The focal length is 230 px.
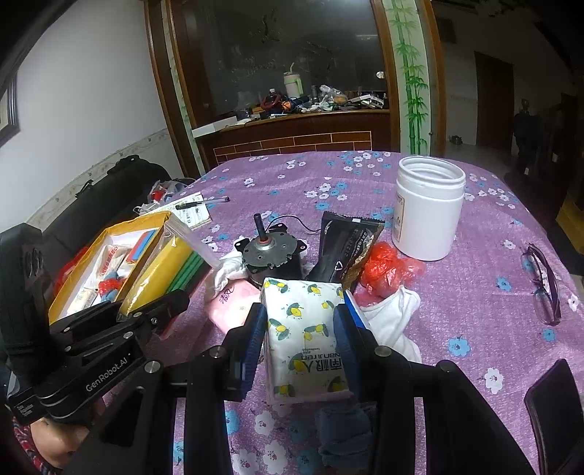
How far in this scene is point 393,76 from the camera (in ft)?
2.48

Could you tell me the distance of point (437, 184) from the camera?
185 millimetres

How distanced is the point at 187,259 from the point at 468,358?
264 mm

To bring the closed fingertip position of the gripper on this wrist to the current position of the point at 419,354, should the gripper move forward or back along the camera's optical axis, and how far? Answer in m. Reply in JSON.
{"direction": "forward", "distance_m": 0.023}

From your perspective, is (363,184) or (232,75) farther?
(232,75)

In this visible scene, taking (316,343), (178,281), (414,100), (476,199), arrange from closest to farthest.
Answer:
(316,343)
(178,281)
(476,199)
(414,100)

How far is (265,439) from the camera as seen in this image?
128 mm

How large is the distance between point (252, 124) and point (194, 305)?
1.16m

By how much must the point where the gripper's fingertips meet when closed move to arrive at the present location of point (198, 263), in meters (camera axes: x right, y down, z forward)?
(-0.086, -0.026, 0.050)

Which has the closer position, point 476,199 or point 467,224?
point 467,224

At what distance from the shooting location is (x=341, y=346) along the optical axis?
0.324 ft

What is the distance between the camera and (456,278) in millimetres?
214

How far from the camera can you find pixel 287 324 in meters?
0.12

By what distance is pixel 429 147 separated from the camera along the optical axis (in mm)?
1032

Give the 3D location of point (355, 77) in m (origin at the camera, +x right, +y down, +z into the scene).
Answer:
(0.313, -0.938, 0.911)

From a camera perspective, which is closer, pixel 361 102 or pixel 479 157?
pixel 361 102

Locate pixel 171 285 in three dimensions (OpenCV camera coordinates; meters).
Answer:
(-0.104, 0.028, 0.162)

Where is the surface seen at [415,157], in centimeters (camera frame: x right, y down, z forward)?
(14.7, -11.7, 23.4)

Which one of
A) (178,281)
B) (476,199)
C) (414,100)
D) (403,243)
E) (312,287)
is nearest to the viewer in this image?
(312,287)

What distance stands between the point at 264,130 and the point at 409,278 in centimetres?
117.8

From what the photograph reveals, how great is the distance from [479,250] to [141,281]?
1.270ft

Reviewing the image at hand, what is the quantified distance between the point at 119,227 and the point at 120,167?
44.49 inches

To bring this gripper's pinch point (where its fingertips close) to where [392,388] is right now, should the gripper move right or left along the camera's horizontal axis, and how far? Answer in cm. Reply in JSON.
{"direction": "right", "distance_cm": 2.8}

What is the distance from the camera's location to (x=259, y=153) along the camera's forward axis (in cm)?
120.2

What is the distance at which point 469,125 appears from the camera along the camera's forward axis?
267.0 centimetres

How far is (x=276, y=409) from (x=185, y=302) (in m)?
0.11

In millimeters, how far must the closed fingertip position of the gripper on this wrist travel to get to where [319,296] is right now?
16
